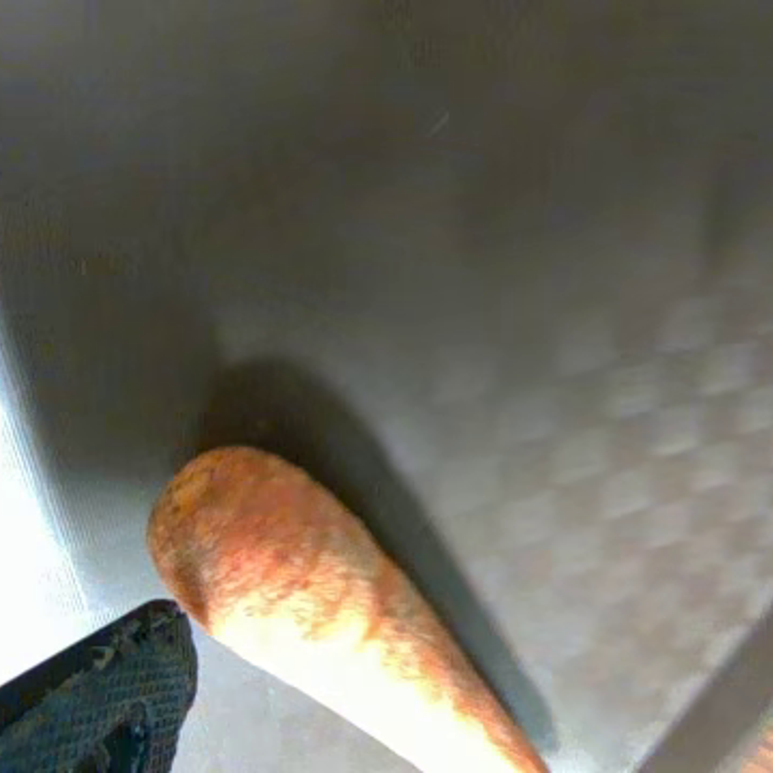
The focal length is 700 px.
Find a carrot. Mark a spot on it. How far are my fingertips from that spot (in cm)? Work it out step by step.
Where the fingertips would meet: at (480, 634), depth ≈ 9.5 cm
Carrot: at (280, 576), depth ≈ 10.4 cm
Forward = object depth - fingertip depth = 10.4 - 9.5 = 0.9 cm
Right of the fingertips ≈ -3.0 cm
Down from the fingertips ≈ -0.6 cm
Straight-line distance = √(forward² + right² + down²) = √(0.9² + (-3.0)² + (-0.6)²) = 3.2 cm
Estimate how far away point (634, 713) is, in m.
0.192
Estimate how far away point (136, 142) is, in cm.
9.4
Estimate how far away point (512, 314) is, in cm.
12.9
